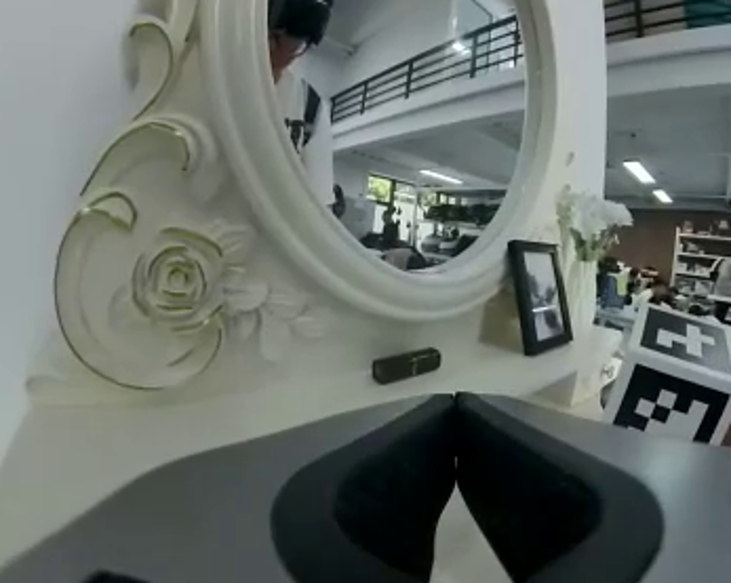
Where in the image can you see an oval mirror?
[384, 51]

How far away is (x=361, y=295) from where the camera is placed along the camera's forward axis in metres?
0.301

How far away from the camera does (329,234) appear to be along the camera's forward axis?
0.271 metres

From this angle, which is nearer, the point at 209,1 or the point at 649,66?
the point at 209,1

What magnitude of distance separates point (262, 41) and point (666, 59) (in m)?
3.107

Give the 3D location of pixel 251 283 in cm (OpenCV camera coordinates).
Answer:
(-9.1, -0.5, 26.1)

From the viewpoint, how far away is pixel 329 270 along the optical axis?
28.0 centimetres

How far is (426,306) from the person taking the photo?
0.343 m

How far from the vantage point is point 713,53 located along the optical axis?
1.029 metres

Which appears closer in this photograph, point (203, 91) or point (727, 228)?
point (203, 91)

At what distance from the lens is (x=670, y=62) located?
1.335 metres

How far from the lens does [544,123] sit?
1.467 ft

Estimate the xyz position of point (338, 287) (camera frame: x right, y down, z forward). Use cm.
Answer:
(-2.4, -0.4, 28.7)

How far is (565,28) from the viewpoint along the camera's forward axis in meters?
0.420

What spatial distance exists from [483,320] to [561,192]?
295 mm

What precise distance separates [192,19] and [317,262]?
0.684 feet

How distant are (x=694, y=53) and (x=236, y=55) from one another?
3.122m

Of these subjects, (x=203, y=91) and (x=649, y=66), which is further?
(x=649, y=66)
